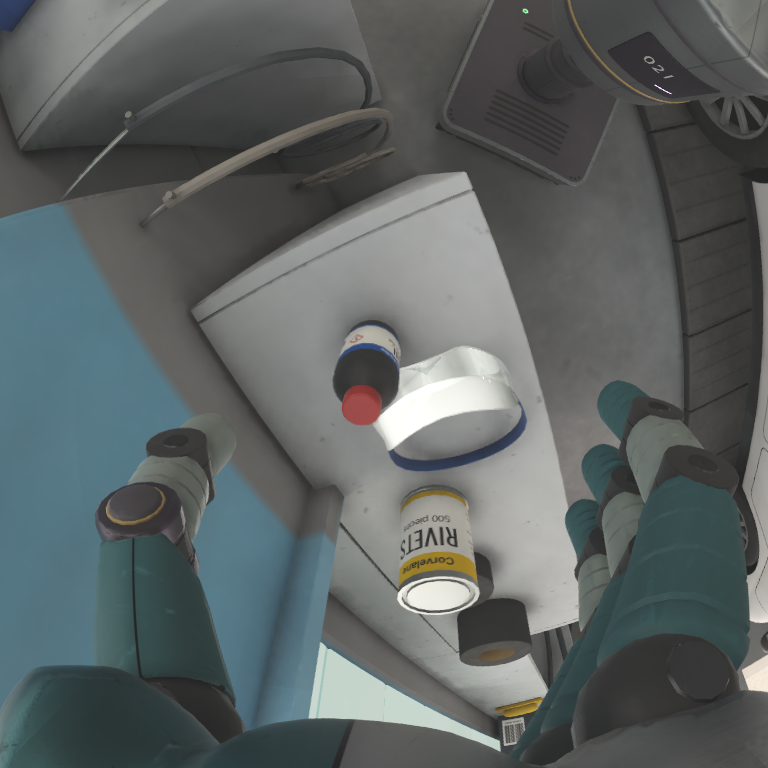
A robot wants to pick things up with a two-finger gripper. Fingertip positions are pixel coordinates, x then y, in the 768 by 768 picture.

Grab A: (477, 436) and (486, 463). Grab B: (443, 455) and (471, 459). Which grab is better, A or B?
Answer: A

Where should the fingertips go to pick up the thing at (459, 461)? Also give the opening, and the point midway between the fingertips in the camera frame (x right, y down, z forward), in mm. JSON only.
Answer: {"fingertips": [[473, 439], [478, 464]], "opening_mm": 43, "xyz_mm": [118, 87, 491]}

